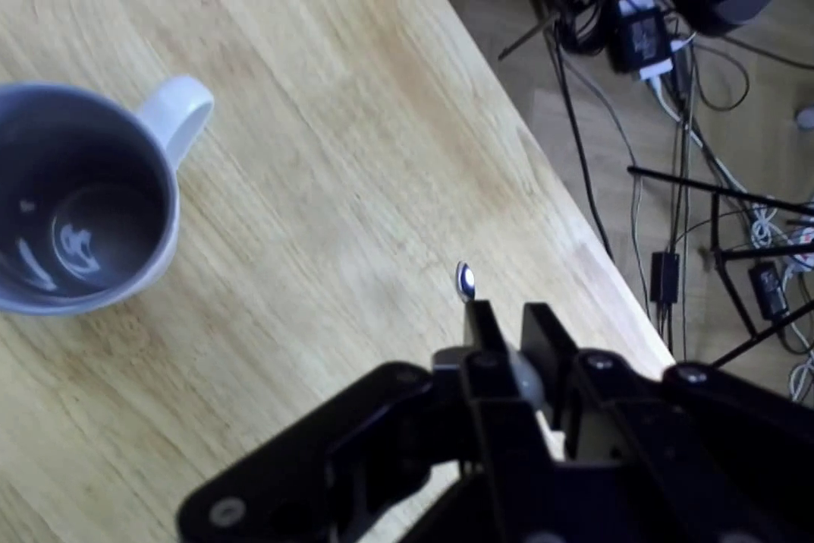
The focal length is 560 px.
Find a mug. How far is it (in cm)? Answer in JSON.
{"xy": [60, 198], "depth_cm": 30.0}
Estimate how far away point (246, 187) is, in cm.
34.7
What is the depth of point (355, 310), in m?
0.366
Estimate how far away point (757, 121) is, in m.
1.439
